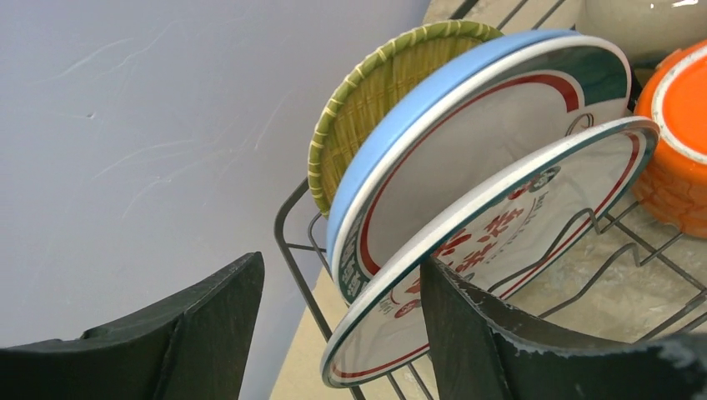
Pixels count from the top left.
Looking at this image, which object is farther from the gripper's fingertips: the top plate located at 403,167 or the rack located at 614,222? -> rack
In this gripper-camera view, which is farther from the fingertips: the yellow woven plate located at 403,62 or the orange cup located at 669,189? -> orange cup
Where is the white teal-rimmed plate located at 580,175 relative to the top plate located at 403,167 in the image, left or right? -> right
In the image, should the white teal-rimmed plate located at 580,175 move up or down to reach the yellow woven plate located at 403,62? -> up
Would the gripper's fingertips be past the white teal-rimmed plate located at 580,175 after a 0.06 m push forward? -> yes
